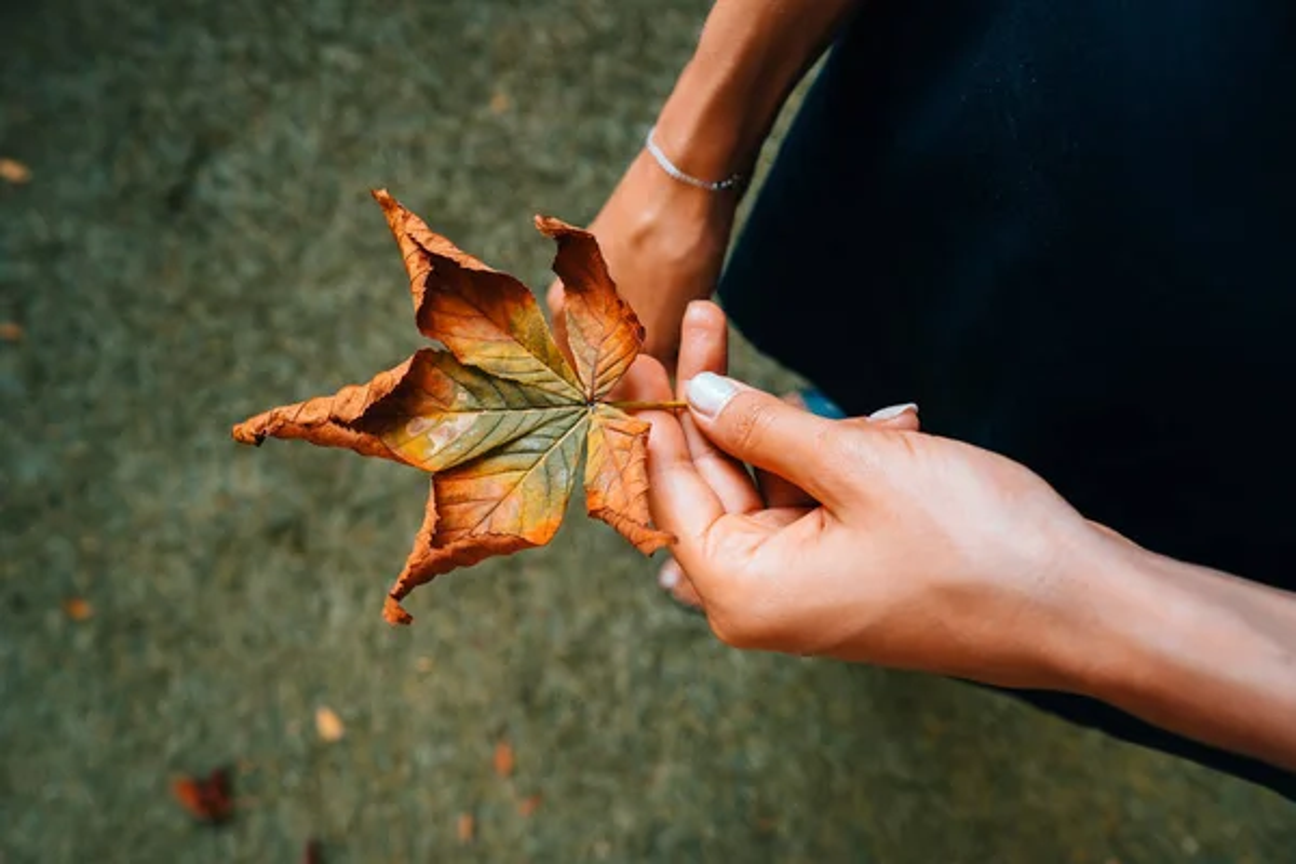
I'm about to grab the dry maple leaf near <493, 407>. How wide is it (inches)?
I'd estimate 6.6 inches.

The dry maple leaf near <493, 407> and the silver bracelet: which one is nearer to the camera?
The dry maple leaf is closer.

